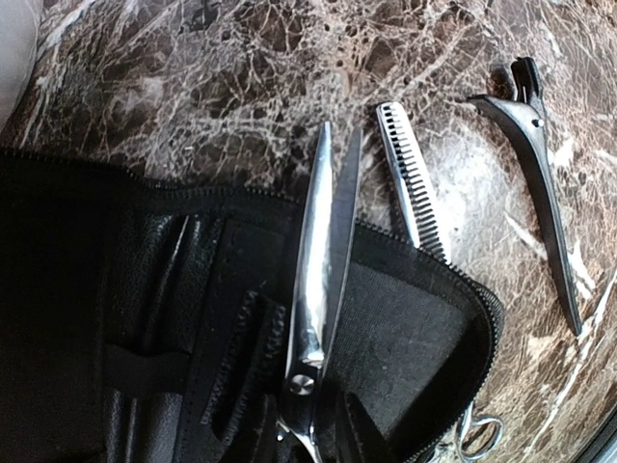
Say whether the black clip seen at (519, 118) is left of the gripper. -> no
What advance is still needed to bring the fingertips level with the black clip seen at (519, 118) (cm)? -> 2.6 centimetres
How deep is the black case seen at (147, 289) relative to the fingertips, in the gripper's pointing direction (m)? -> 0.009 metres
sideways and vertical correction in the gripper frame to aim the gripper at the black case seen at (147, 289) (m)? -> left by 0.046 metres; up by 0.037 metres
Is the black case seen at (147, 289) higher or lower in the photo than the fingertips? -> higher
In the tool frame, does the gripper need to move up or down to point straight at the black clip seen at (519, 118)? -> up
